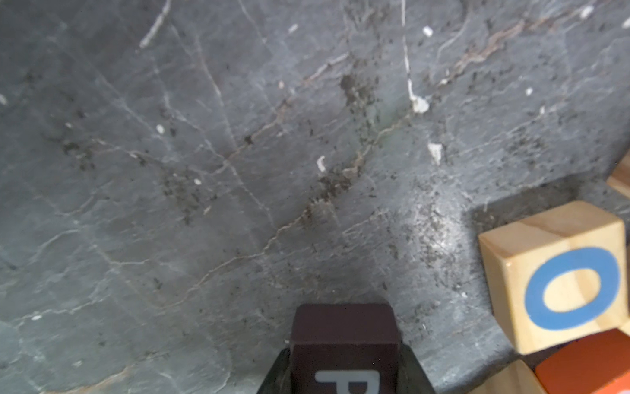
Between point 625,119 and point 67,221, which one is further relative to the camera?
point 67,221

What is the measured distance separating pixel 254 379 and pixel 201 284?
0.04 meters

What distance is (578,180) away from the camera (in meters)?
0.07

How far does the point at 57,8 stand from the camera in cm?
7.1

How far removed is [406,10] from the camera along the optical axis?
0.06 metres

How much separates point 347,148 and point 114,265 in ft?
0.24

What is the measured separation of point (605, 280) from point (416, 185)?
0.05 metres

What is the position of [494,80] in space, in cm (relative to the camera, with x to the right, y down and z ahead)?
(4.4, -2.7, 6.7)

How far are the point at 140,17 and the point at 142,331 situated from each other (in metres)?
0.08

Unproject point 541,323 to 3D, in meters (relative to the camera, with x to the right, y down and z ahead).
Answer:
(0.059, 0.031, 0.069)

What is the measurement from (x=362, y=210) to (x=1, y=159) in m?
0.09

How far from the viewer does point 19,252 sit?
0.09 metres

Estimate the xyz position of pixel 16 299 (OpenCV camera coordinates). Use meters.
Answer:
(-0.088, 0.029, 0.096)

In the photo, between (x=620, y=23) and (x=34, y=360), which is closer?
(x=620, y=23)

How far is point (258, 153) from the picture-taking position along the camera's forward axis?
0.08 meters

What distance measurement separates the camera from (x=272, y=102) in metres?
0.07

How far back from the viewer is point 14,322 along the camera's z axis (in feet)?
0.33

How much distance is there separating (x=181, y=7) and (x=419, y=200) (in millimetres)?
71

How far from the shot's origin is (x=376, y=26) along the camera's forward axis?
66 millimetres

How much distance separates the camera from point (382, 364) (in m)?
0.08

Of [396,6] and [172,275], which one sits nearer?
[396,6]
